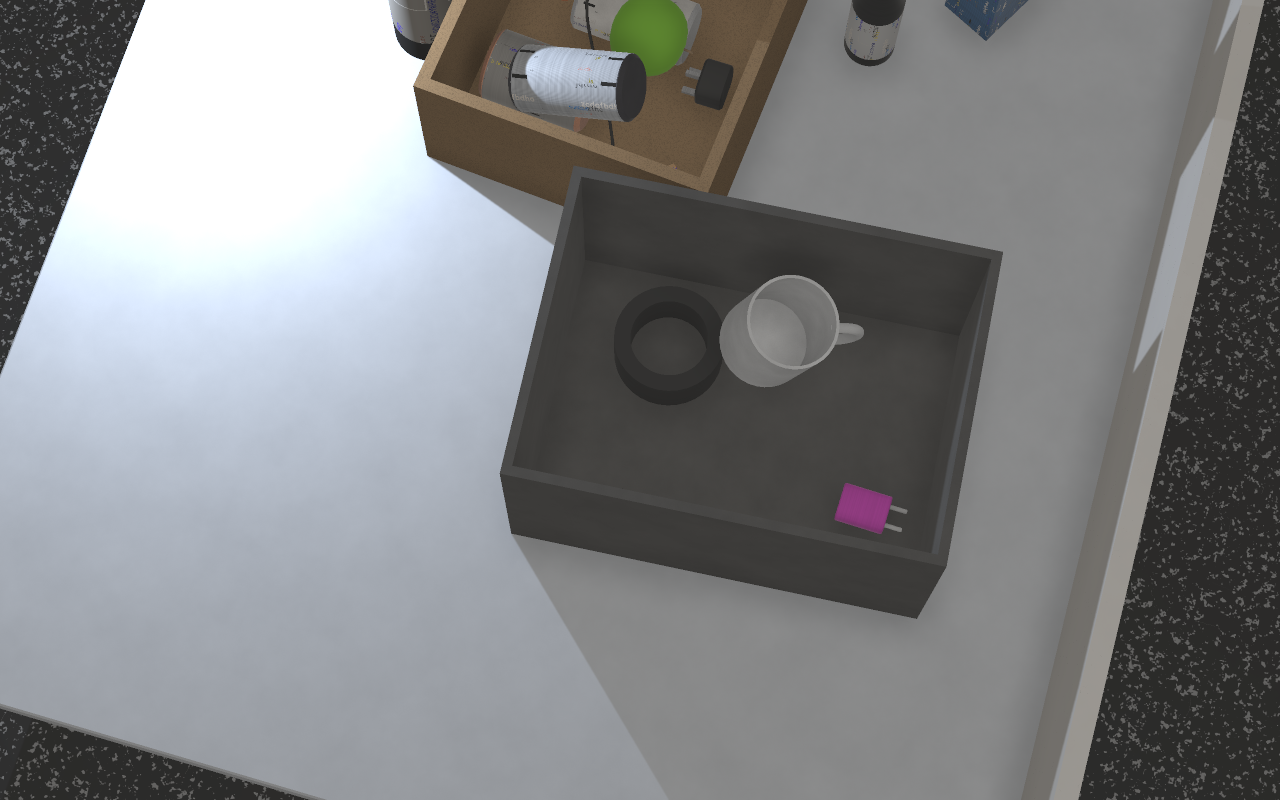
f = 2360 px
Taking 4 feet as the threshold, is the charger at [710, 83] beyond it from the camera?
Yes.
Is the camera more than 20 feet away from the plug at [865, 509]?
No.
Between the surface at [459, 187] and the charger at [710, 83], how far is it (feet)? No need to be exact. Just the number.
1
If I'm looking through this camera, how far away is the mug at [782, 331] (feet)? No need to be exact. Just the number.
8
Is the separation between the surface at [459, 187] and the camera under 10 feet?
Yes.
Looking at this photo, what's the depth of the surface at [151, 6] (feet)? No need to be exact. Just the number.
8
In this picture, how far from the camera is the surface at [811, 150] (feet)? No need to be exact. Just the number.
8
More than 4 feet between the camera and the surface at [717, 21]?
Yes.
